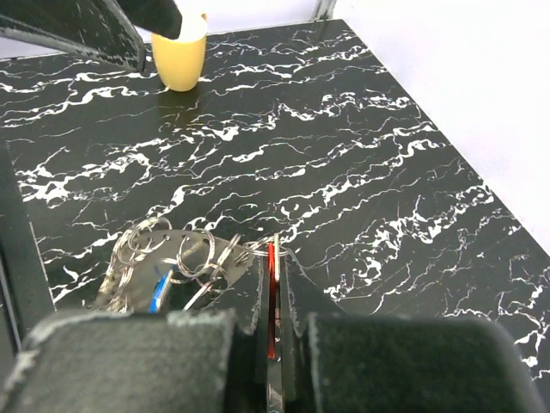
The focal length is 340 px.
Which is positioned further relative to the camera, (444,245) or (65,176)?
(444,245)

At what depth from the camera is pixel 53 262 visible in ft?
1.271

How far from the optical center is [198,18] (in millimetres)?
503

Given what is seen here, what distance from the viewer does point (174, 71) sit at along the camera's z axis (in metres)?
0.516

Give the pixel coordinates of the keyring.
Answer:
(163, 262)

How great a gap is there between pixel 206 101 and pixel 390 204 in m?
0.348

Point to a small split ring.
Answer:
[277,245]

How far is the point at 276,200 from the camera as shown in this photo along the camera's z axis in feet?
1.638

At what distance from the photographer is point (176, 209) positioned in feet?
1.493

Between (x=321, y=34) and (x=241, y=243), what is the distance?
1.759ft

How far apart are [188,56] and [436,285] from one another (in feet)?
1.633

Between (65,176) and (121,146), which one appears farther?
(121,146)

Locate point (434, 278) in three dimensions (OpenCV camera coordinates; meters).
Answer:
(0.232, 0.101, 0.498)

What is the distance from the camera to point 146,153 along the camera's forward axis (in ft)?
1.597

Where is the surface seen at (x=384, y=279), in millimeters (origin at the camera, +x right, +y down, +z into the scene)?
(151, 98, 478)

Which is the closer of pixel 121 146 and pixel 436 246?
pixel 121 146

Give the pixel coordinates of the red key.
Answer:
[271, 292]

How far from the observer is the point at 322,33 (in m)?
0.742

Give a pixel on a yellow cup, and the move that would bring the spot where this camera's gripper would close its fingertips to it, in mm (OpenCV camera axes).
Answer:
[180, 57], offset (-142, -244, 343)

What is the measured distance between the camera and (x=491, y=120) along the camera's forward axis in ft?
1.915

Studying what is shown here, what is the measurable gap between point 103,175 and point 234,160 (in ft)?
0.602

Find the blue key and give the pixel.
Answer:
[159, 291]
